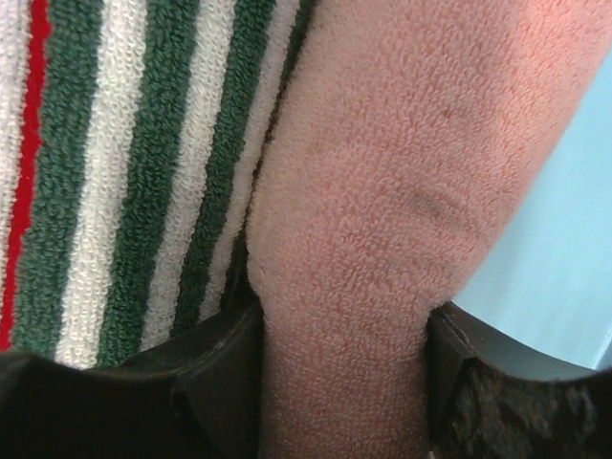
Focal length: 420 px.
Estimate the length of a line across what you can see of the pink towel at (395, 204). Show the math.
True size ~ 6.1 cm
Edges: (269, 147), (490, 247)
Size in pixels = sqrt((490 - 269)**2 + (247 - 147)**2) = 243 px
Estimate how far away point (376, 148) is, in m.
0.092
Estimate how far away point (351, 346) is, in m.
0.100
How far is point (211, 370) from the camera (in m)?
0.071
